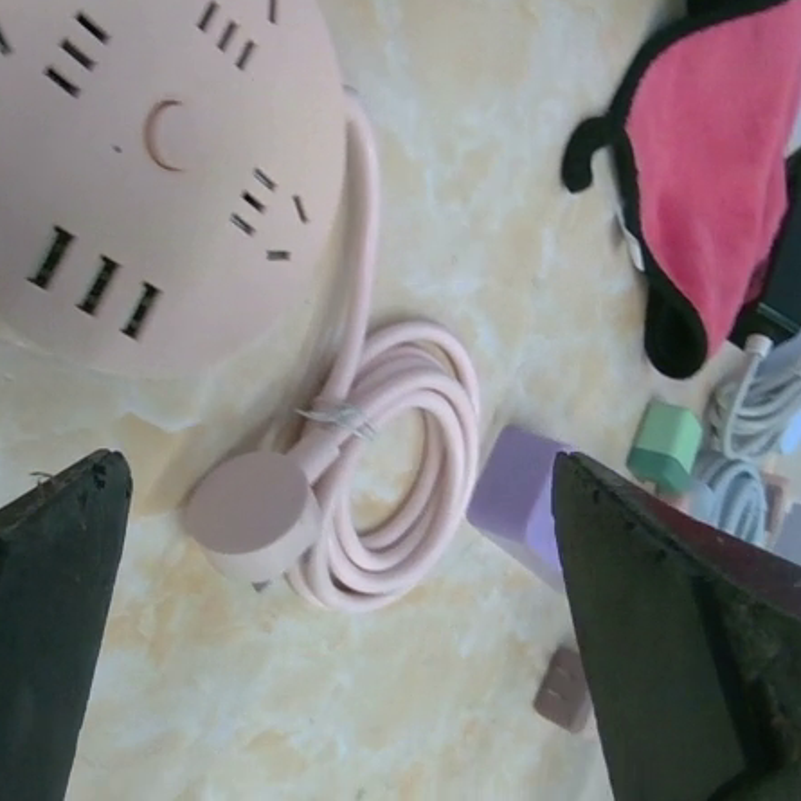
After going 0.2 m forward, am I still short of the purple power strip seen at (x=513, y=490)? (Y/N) N
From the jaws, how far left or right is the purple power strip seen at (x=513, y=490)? right by 3.0 in
